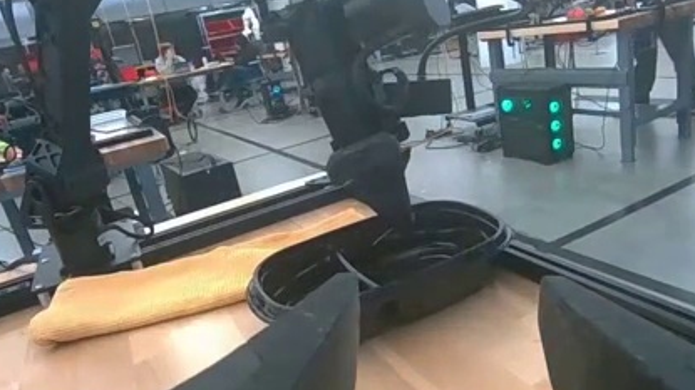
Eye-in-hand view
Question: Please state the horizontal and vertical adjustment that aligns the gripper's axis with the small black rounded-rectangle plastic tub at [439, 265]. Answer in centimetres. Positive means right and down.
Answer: 2.5, 13.2

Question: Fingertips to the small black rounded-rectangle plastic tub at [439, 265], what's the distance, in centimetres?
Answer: 33.6

